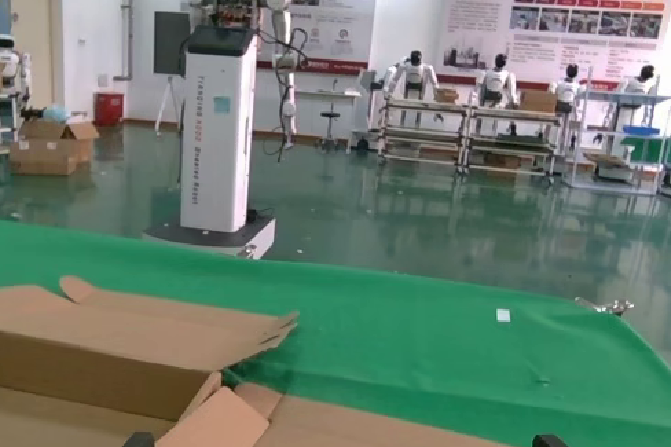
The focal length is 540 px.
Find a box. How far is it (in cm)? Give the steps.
Position in the image: (50, 147)
Edges: (10, 146), (91, 149)
Span in the image = √((91 - 10)² + (149 - 146)²) = 81 px
Actual span ≈ 70.9 cm
Distance from the camera = focal length × actual span / span in the image = 540 × 70.9 / 81 = 472.7 cm
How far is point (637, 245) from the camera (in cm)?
386.6
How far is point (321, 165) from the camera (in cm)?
567.6
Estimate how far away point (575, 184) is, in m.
5.653
